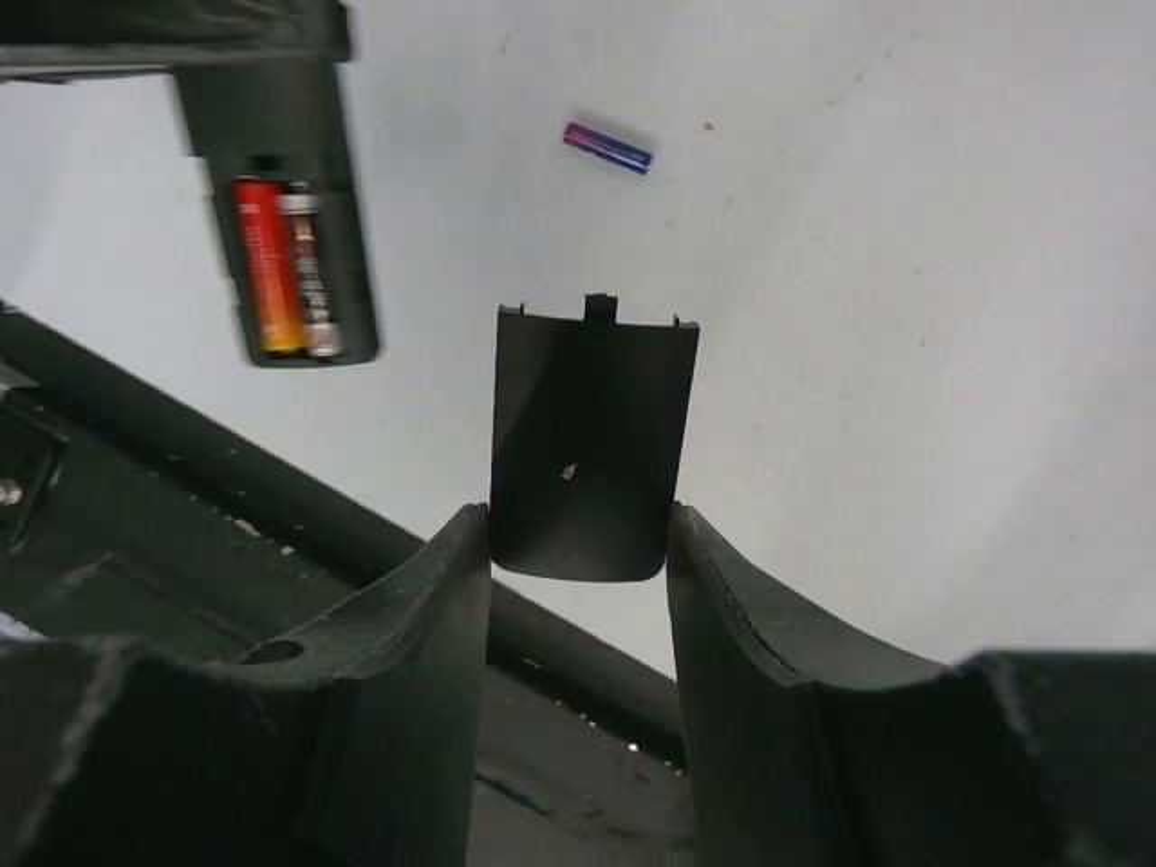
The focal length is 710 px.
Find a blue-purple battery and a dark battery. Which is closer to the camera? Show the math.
Blue-purple battery: at (607, 147), depth ≈ 32.7 cm
Dark battery: at (313, 271), depth ≈ 18.2 cm
Depths: 18.2 < 32.7
Closer: dark battery
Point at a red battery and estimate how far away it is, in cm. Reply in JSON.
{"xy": [268, 262], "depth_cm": 18.1}
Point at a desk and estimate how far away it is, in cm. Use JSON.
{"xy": [904, 271], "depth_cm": 33.1}
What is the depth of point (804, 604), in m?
0.092
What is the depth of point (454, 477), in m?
0.366
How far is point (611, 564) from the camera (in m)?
0.153
